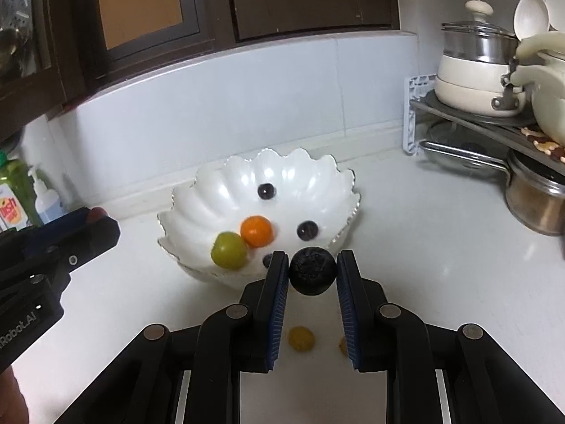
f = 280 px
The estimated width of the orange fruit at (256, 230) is 44 millimetres.
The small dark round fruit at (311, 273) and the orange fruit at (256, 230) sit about 257 millimetres from each other.
